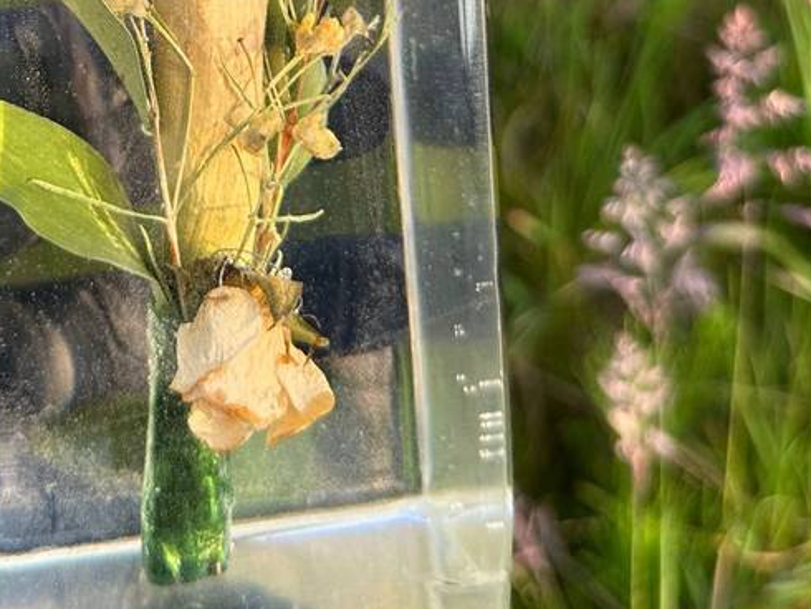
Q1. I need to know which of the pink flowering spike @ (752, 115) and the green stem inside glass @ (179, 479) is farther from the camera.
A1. It's the pink flowering spike.

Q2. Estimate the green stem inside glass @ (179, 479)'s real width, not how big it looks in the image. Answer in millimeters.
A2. Around 18 mm, I'd say.

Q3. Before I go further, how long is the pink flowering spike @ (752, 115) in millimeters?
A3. Somewhere around 49 mm.

